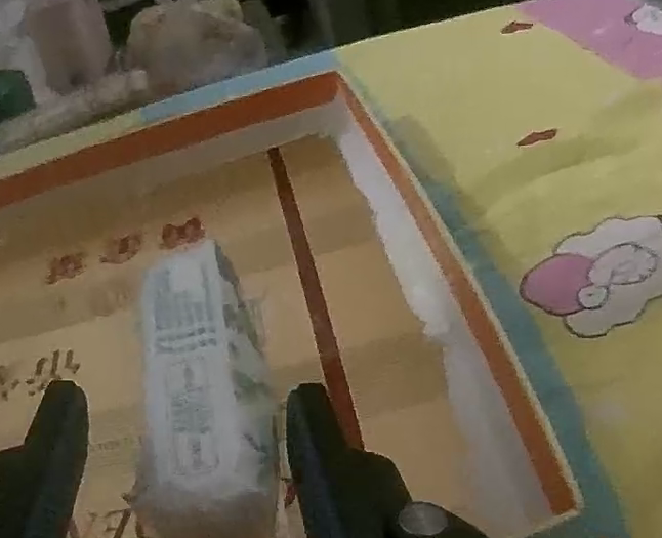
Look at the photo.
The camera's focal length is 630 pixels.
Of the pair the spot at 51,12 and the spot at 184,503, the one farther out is the spot at 51,12.
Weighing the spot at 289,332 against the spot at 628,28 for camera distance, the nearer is the spot at 289,332.
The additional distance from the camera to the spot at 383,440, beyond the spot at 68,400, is 2.6 inches.
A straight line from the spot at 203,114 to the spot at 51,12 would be 46.0 inches long.
